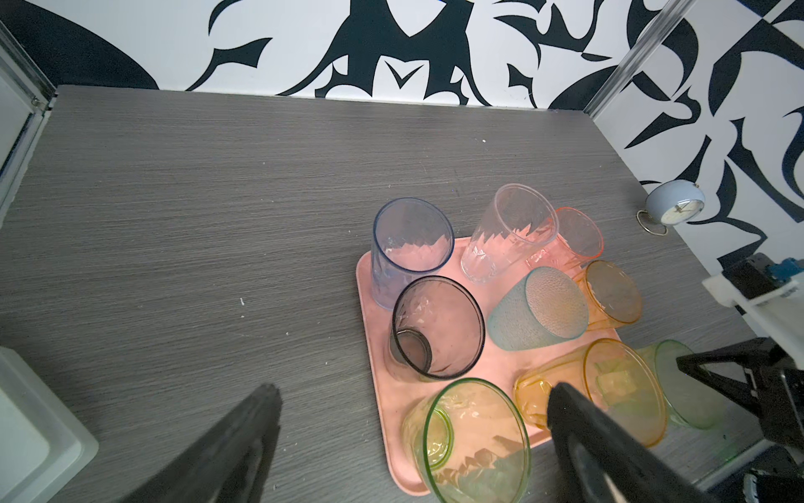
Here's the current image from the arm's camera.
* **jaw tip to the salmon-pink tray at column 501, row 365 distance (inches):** 13.0
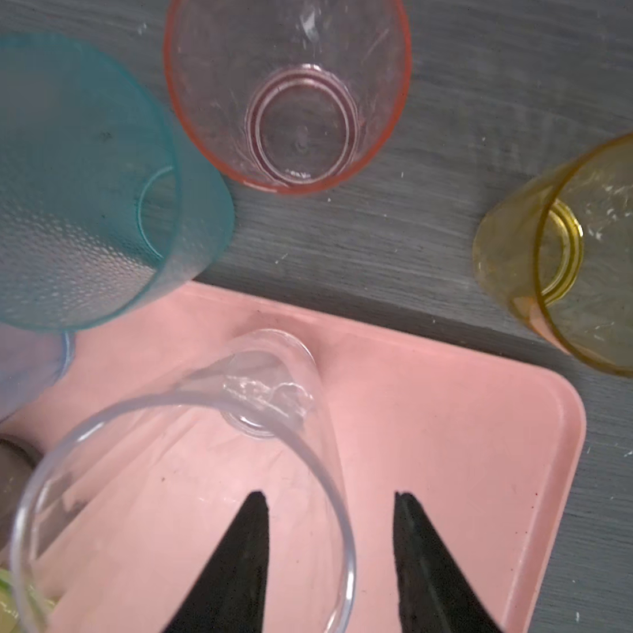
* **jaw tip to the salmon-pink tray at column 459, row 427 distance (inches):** 6.5
